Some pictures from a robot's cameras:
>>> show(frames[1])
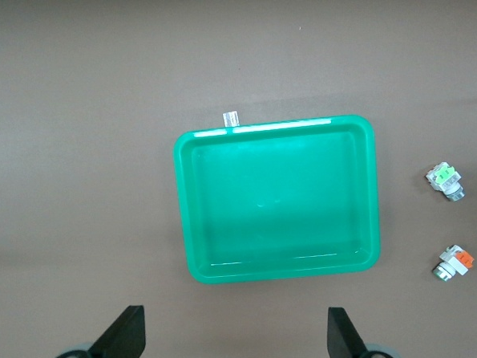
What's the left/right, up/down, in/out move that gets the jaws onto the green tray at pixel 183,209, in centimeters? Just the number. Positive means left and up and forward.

[11.3, 0.9, 36.1]

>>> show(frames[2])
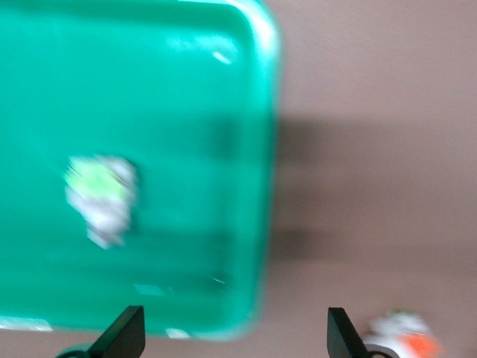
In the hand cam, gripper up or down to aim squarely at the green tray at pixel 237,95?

up

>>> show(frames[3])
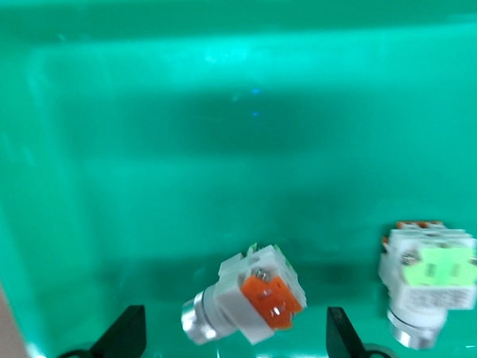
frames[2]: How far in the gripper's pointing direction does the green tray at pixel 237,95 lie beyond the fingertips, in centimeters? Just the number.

6.8

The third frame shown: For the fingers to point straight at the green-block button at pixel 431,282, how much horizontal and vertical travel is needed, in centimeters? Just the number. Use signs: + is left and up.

[-9.4, 2.3]

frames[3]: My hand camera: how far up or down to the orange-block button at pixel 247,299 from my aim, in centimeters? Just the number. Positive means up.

1.4

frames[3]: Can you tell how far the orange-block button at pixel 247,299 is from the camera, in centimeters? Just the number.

15.1

